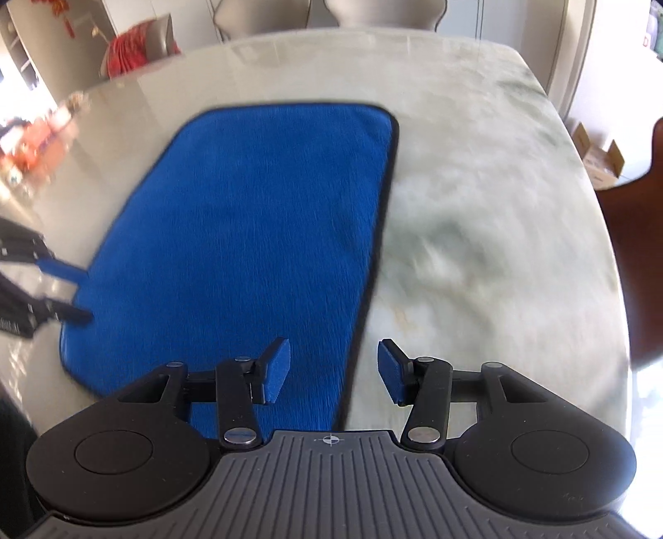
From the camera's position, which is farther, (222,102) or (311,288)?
(222,102)

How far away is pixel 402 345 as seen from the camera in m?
0.191

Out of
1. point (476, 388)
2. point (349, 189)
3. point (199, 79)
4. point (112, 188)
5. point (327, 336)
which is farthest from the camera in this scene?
point (199, 79)

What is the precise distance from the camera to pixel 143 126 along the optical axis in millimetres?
410

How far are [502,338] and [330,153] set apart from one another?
22.5 cm

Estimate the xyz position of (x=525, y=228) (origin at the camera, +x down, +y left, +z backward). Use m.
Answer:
(-0.039, -0.161, -0.225)

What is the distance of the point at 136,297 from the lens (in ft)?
0.754

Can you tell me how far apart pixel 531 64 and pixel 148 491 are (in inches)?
63.45

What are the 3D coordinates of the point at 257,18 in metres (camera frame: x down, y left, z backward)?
(-1.071, 0.321, -0.941)

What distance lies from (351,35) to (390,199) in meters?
0.517

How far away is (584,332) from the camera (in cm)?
17.4

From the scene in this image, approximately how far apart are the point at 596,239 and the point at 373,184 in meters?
0.221

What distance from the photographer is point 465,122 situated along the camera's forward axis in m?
0.307

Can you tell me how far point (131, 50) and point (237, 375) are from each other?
1.591 m

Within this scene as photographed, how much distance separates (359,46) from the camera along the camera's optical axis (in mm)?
468

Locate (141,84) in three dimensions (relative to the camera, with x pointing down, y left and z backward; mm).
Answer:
(-485, 495, -568)

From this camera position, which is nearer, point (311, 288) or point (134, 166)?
point (311, 288)

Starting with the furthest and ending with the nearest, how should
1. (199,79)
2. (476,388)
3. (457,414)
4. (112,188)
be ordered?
(199,79), (112,188), (457,414), (476,388)

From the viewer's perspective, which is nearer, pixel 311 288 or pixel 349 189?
pixel 311 288

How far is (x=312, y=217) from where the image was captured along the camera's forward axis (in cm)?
24.8

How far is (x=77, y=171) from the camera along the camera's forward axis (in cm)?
38.5

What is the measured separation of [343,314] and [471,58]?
1.718ft

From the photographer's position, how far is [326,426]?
0.168 meters
